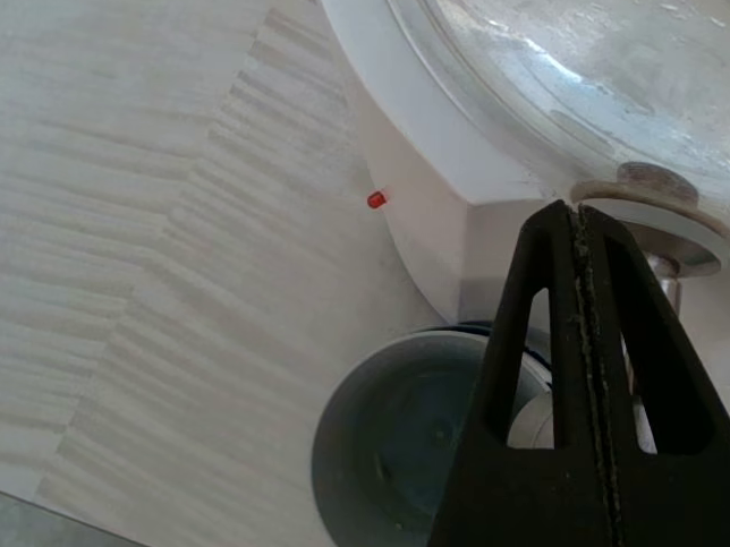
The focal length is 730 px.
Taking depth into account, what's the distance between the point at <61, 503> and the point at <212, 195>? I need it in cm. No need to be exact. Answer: 16 cm
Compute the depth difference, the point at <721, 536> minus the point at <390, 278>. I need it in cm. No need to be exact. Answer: -31 cm
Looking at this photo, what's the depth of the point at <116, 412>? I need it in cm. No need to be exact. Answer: 38 cm
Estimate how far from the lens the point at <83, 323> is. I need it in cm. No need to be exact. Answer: 40 cm
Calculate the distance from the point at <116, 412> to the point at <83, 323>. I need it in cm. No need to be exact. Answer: 5 cm
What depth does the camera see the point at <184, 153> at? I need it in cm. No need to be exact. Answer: 41 cm
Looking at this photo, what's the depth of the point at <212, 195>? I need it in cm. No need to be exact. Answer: 40 cm
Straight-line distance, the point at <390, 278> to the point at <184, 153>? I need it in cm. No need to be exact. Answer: 13 cm
